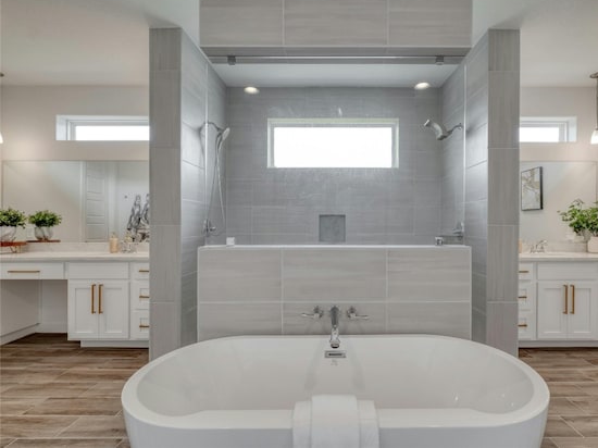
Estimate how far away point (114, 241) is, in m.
3.64
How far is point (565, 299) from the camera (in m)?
3.37
